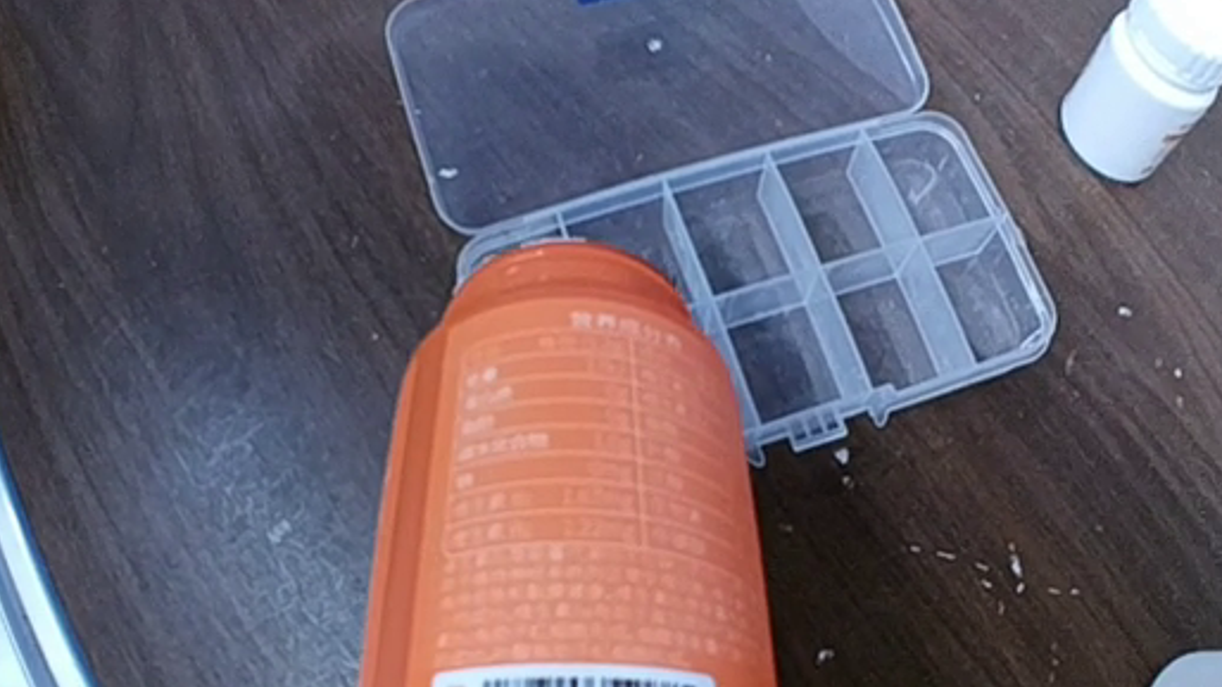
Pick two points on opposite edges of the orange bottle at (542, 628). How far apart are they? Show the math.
True size ~ 4.4 cm
Edge pixels: (369, 628), (769, 628)
Apparent size = 769 - 369 = 400 px
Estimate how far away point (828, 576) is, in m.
0.167
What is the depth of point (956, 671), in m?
0.158
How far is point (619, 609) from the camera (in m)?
0.076
